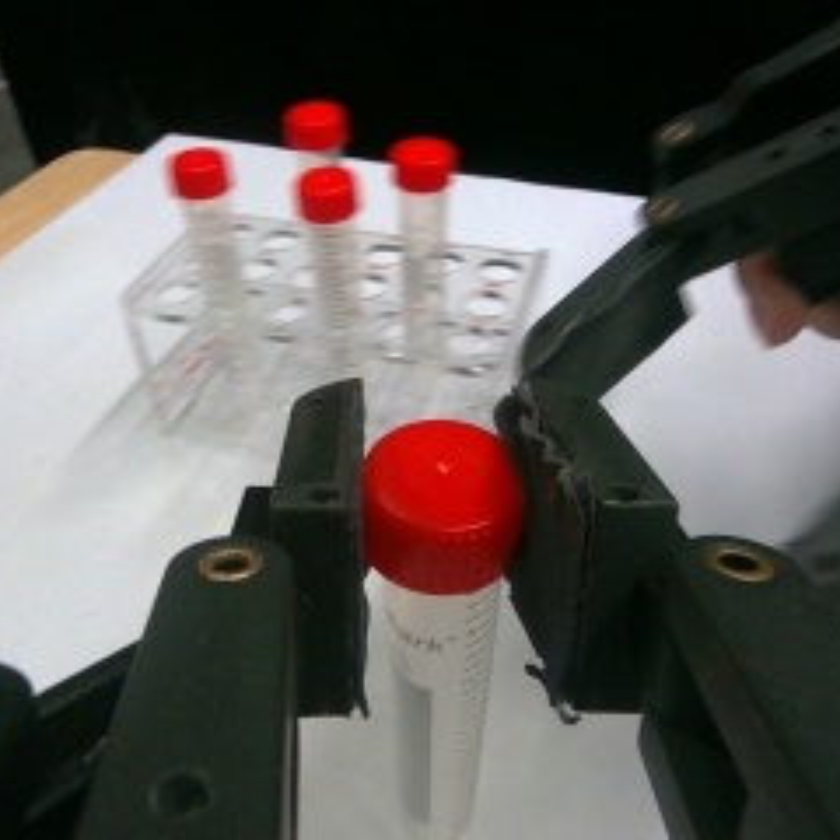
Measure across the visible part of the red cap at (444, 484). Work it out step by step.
Real size ~ 2.0 cm
Opposite edges: (444, 421), (444, 593)
Apparent size = 593 - 421 = 172 px
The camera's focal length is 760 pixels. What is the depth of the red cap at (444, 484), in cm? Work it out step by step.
Distance = focal length * real size / apparent size = 760 * 2.0 / 172 = 8.8 cm
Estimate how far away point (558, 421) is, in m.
0.085
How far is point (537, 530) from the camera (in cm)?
8.5
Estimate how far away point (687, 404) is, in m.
0.342
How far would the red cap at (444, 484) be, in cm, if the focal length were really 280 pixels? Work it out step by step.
Distance = focal length * real size / apparent size = 280 * 2.0 / 172 = 3.3 cm
